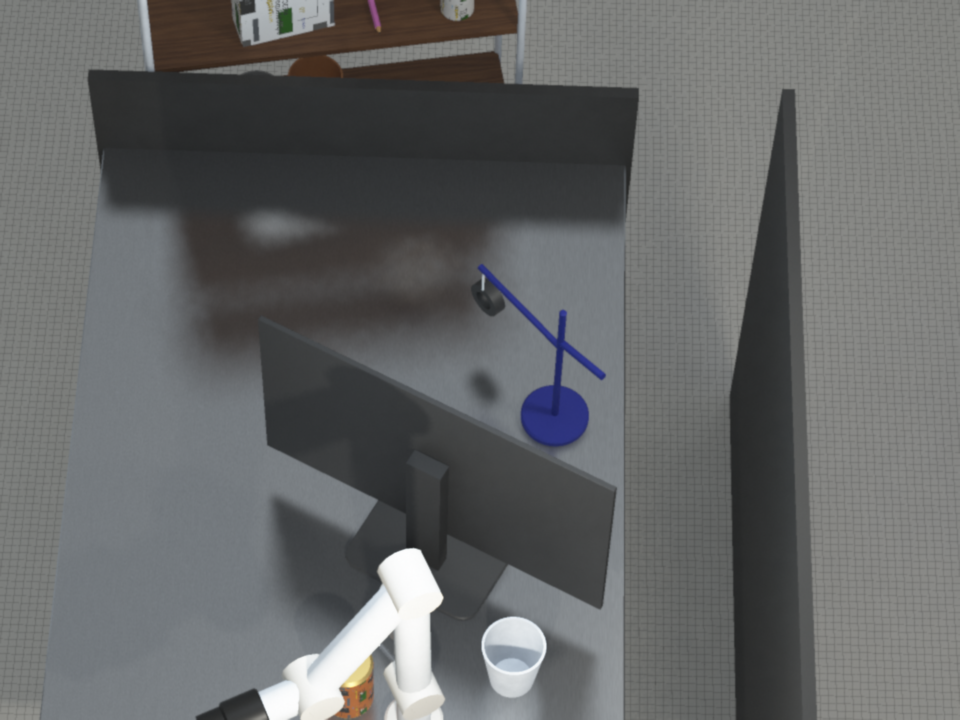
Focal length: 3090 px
How far off is the cup at pixel column 513, row 655 from whoever took this picture? about 448cm
Which one is less deep in the scene, point column 932, row 389 or point column 533, row 563? point column 533, row 563
More than 300cm between the camera and the monitor at pixel column 435, row 478? Reply YES or NO. YES
